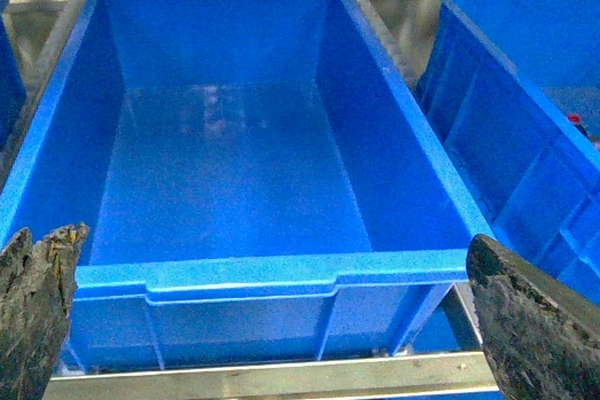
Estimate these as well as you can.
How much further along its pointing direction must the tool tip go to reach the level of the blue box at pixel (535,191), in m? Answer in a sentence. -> Along where the gripper points, the separation between its tips and the blue box at pixel (535,191) is 0.279 m.
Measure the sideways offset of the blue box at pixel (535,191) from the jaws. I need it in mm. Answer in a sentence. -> In the left-right direction, the blue box at pixel (535,191) is displaced from the claw by 281 mm to the right.
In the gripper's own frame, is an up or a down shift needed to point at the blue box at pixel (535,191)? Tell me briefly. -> Go down.
